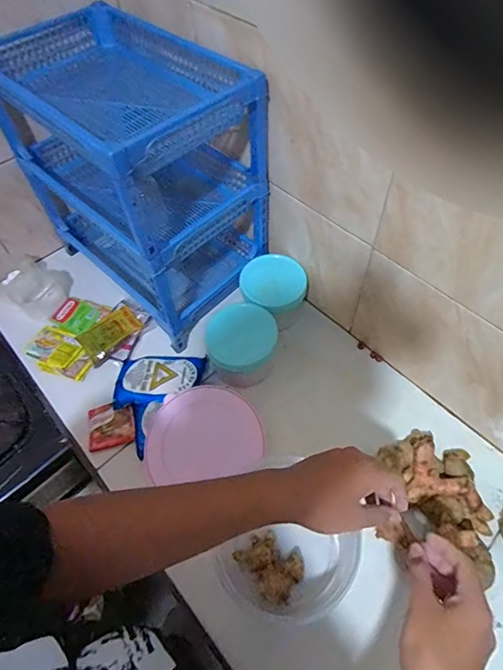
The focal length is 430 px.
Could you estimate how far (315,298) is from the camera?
860mm

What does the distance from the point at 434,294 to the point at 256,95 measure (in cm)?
38.7

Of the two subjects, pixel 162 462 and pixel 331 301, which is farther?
pixel 331 301

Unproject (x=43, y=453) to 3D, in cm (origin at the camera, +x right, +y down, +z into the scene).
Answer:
(-39.2, 21.7, 86.3)

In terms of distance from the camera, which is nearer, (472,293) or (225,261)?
(472,293)

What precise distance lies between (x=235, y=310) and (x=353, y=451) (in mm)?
369

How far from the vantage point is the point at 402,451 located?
0.71 meters

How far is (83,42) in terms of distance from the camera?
72.2 centimetres

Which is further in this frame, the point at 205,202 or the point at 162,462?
the point at 205,202

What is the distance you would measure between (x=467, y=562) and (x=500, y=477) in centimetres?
28.4

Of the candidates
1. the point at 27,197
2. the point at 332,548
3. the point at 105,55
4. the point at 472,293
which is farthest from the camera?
the point at 27,197

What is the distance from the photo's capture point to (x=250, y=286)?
82.2cm

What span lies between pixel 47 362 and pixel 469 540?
0.74 meters

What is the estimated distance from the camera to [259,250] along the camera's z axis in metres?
0.86

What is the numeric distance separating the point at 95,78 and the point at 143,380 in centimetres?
56.0

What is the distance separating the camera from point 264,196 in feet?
2.43

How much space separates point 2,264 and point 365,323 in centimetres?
77.0

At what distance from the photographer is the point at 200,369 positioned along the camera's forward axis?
81.4cm

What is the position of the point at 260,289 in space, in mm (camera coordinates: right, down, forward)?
(18, -92, 817)

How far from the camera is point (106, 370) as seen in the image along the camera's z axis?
32.89 inches

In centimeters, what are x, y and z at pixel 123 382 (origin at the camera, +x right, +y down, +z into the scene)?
(-22.4, 7.8, 78.3)

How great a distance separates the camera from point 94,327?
0.84 meters

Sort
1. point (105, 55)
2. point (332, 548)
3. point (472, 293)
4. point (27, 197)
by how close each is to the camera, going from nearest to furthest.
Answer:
point (472, 293) < point (332, 548) < point (105, 55) < point (27, 197)
